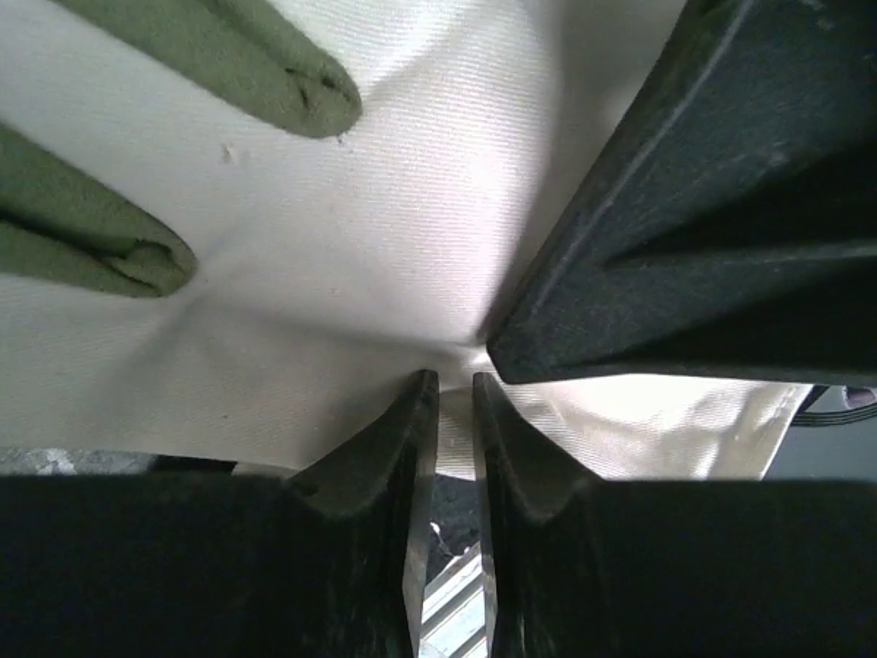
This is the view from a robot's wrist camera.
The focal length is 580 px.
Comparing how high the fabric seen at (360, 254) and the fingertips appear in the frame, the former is higher.
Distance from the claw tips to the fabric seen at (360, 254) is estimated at 4 cm.
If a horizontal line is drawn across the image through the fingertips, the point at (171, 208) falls above it.
